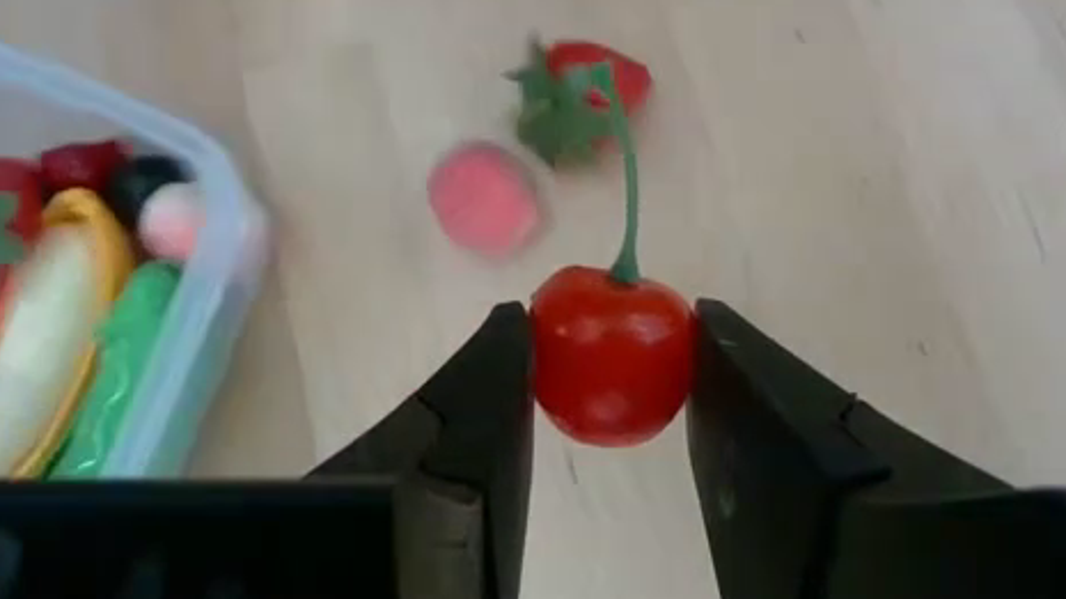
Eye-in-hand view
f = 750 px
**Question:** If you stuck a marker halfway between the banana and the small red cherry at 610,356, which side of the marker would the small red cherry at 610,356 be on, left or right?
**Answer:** right

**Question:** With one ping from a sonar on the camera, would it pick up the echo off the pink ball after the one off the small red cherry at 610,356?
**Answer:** yes

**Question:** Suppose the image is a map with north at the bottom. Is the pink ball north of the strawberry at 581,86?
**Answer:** yes

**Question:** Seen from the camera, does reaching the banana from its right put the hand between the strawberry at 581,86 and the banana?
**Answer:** yes

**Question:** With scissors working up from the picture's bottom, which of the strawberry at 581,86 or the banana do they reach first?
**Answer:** the banana

